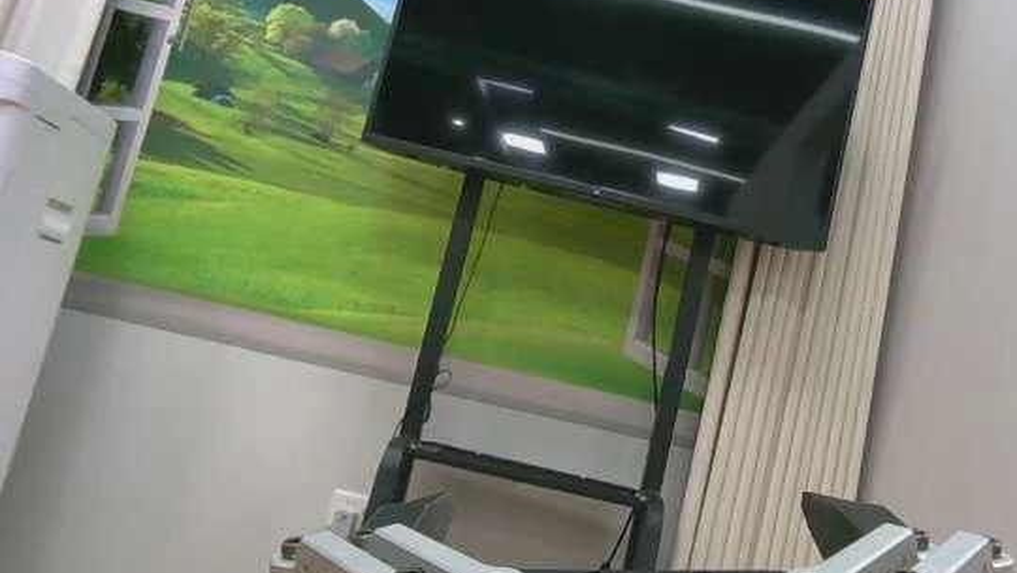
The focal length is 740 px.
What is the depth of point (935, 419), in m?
1.408
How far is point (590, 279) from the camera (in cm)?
170.3
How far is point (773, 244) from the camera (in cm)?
150.5
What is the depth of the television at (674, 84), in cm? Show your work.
Actual size ~ 93.9 cm
Edges: (397, 15), (848, 128)
Size in the image = sqrt((848 - 397)**2 + (128 - 15)**2) = 465 px
Depth = focal length * actual size / size in the image = 740 * 93.9 / 465 = 149.4 cm
